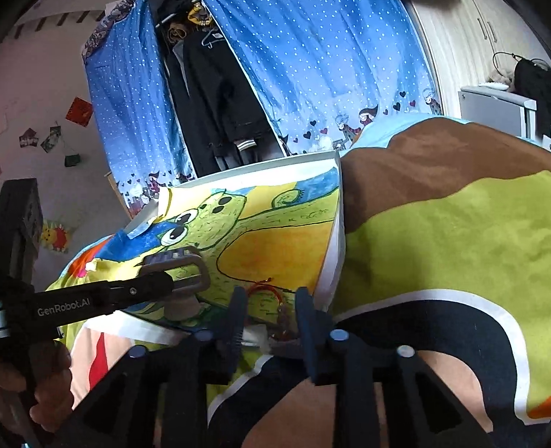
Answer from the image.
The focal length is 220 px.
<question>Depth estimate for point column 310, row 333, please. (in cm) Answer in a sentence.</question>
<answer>Point column 310, row 333 has a depth from the camera of 8.2 cm.</answer>
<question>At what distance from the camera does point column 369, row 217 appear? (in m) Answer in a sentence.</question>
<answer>The camera is separated from point column 369, row 217 by 0.192 m.</answer>
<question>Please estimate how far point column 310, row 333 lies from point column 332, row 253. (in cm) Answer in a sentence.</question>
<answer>The actual distance between point column 310, row 333 and point column 332, row 253 is close to 10.8 cm.</answer>
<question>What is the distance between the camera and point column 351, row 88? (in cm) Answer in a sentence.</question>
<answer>The camera is separated from point column 351, row 88 by 62.6 cm.</answer>
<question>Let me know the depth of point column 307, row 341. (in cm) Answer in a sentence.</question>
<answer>From where the picture was taken, point column 307, row 341 is about 7.9 cm away.</answer>
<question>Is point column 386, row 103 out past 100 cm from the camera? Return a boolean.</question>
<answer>false</answer>
